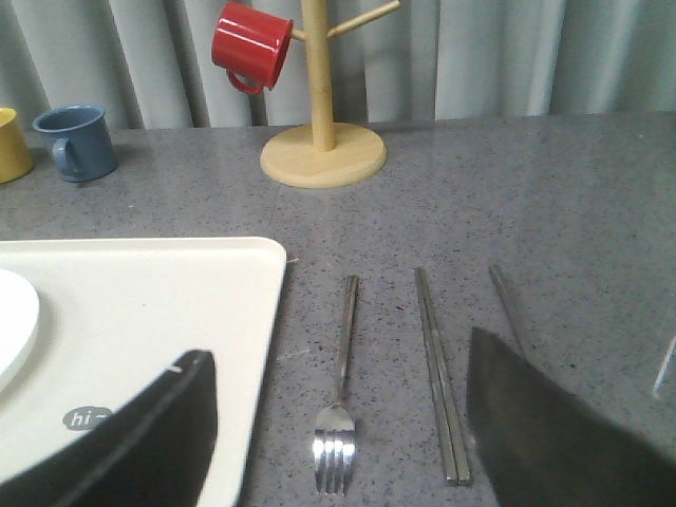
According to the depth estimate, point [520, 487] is 91mm from the camera.
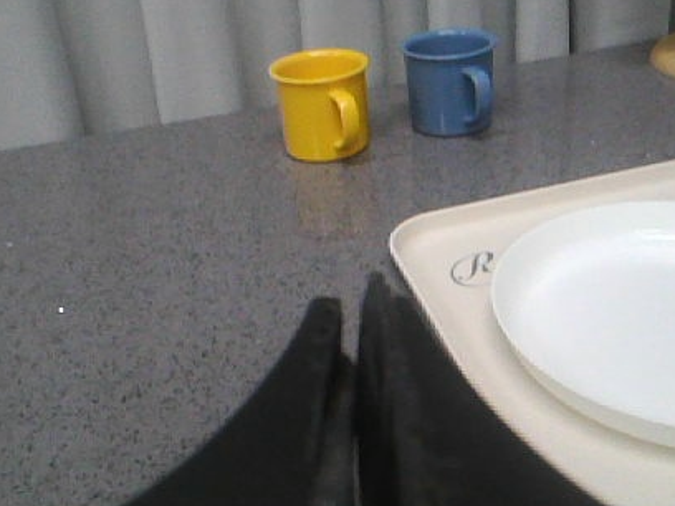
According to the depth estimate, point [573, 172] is 562mm from the camera.
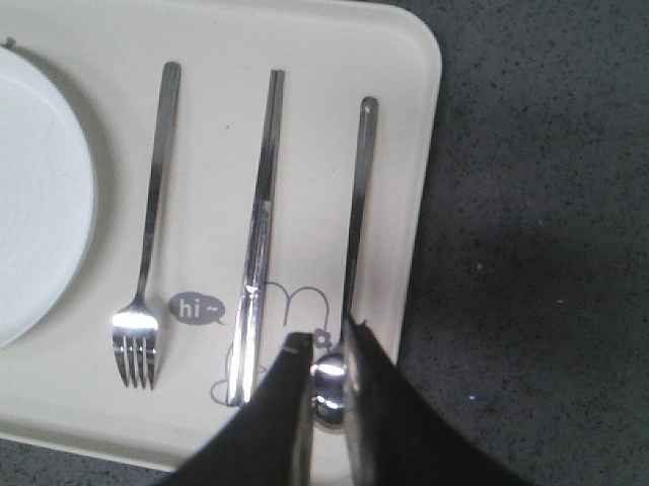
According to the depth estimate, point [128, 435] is 279mm from the camera.
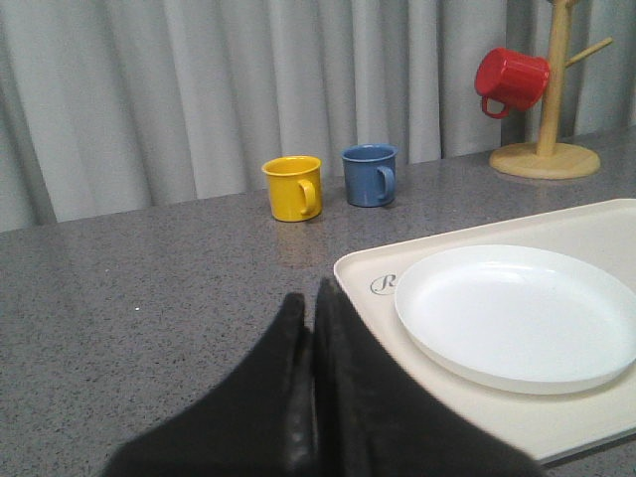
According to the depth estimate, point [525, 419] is 306mm from the camera.
